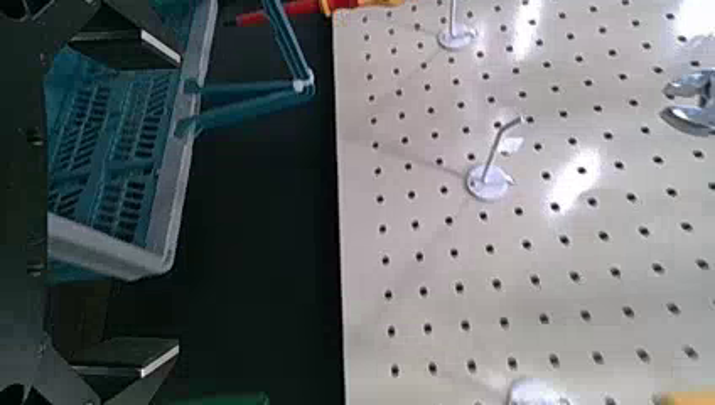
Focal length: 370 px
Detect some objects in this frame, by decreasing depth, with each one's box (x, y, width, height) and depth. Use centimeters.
1. white metal hook: [437, 0, 40, 51]; 38.5 cm
2. teal plastic basket: [46, 0, 150, 282]; 32.9 cm
3. white metal hook: [467, 116, 56, 85]; 31.6 cm
4. white pegboard: [334, 0, 381, 405]; 27.3 cm

